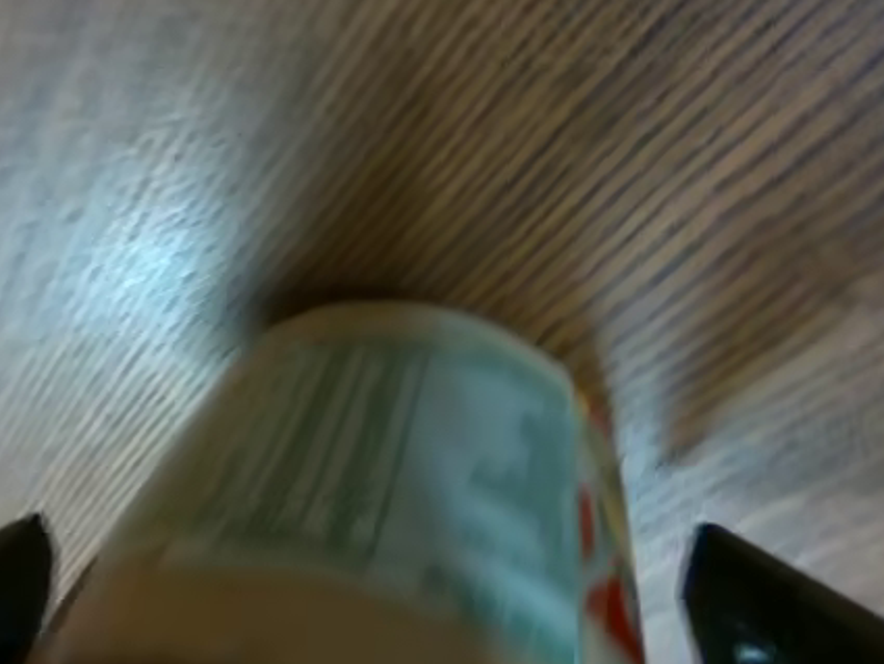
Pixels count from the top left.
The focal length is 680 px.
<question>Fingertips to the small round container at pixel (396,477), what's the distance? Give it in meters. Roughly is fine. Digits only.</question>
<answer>0.03</answer>
